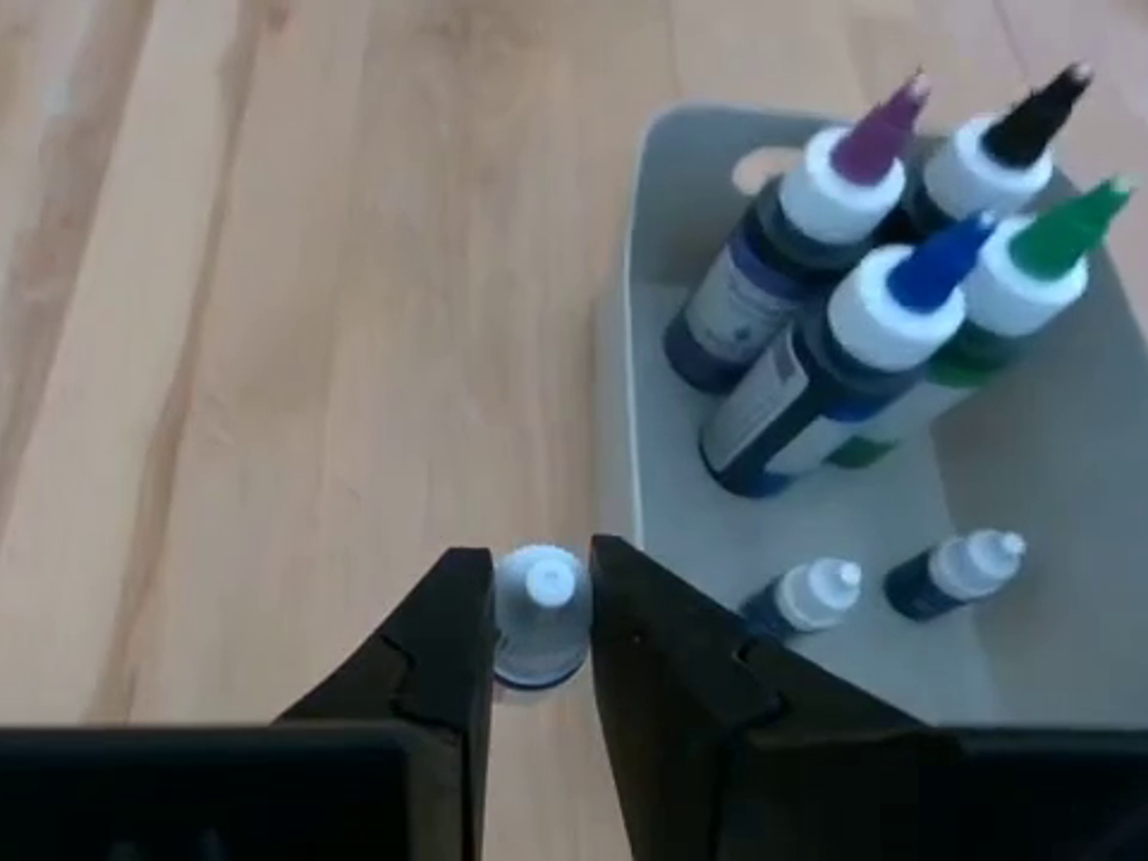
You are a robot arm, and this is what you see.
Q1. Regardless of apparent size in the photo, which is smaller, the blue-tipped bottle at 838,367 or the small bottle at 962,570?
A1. The small bottle.

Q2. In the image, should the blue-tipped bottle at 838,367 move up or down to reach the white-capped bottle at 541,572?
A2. Down.

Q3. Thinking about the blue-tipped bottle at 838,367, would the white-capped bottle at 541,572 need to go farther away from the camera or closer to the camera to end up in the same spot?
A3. Farther.

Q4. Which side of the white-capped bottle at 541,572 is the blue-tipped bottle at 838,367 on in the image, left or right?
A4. Right.

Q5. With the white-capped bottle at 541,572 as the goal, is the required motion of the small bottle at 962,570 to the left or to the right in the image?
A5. Left.

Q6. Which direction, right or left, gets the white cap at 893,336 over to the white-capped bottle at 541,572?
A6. Left.

